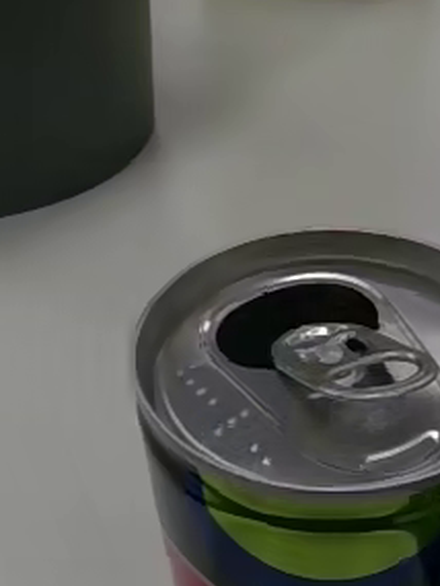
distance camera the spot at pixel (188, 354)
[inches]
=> The camera is 4.4 in from the spot at pixel (188, 354).
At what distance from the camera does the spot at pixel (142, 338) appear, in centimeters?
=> I'd say 11.2 cm.
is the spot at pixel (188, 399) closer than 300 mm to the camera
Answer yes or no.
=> Yes.
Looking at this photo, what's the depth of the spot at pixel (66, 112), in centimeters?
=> Roughly 33.7 cm.
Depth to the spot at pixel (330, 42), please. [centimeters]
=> I'd estimate 46.7 cm.
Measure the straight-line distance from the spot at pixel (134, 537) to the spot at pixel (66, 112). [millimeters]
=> They're about 189 mm apart.
